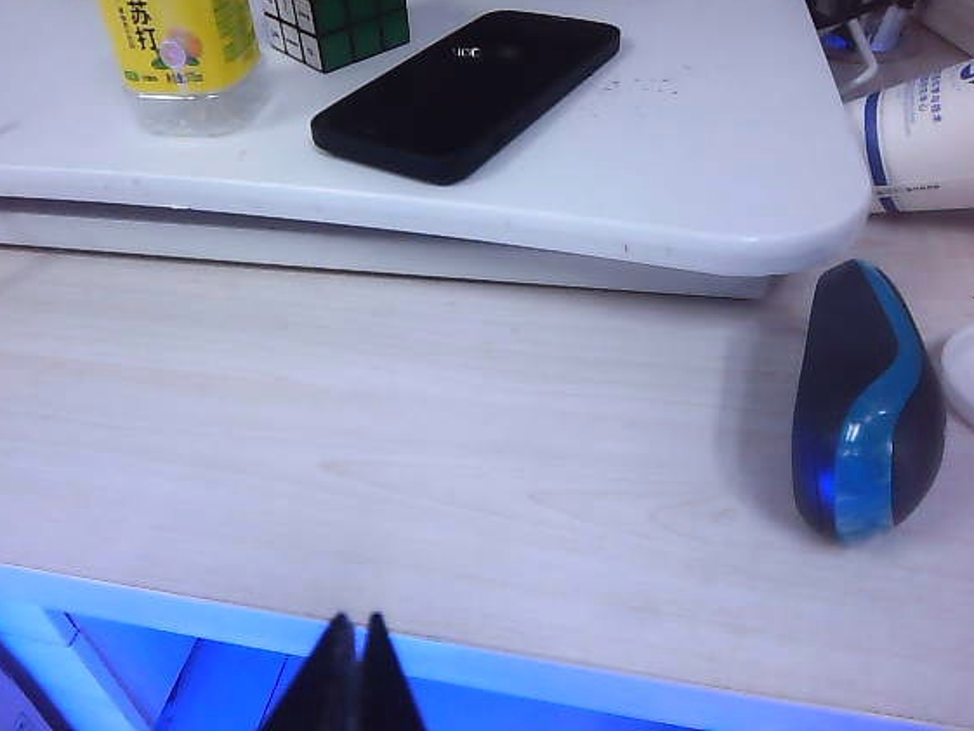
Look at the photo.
> Give me a length estimate for the blue mouse. No need to be exact.
8 centimetres
> How far into the scene is the blue mouse, counting from the camera? No need to be exact.
22 centimetres
